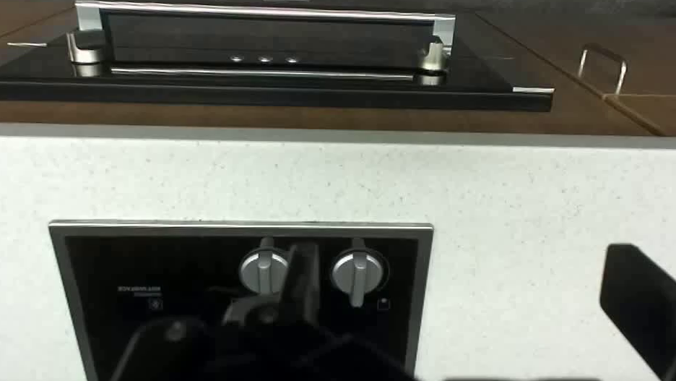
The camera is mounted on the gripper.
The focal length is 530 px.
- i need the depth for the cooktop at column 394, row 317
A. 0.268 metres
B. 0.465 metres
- B
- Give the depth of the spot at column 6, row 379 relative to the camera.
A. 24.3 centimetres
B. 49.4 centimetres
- B
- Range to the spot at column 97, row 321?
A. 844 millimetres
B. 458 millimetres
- B
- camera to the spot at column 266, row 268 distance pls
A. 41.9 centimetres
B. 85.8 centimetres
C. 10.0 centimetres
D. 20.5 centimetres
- A
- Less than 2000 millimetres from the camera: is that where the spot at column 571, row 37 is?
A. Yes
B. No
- A
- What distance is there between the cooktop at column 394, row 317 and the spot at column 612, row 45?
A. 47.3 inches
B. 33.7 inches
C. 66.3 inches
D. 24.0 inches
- D
